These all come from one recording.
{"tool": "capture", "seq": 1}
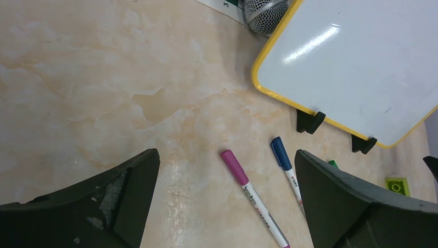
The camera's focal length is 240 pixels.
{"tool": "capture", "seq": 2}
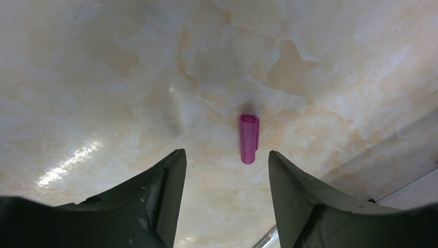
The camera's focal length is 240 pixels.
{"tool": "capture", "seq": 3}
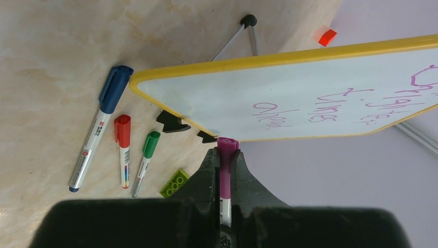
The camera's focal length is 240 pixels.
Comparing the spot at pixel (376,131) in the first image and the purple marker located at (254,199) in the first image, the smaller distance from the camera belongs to the purple marker located at (254,199) in the first image.
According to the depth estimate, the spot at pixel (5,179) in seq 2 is one hundred fifty millimetres from the camera.
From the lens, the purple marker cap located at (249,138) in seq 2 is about one hundred fifty-nine millimetres away.
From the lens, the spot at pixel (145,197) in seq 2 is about seventy-nine millimetres away.
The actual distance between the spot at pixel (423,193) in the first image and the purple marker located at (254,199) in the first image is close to five hundred seventy millimetres.
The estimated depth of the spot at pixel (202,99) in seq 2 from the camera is one hundred forty-four millimetres.
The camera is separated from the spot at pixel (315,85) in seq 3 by one hundred eighty millimetres.
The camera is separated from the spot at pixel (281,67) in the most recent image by one hundred forty-six millimetres.
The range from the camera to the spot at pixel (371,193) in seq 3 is seven hundred twenty-seven millimetres.
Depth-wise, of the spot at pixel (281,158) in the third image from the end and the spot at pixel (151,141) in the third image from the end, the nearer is the spot at pixel (151,141) in the third image from the end.
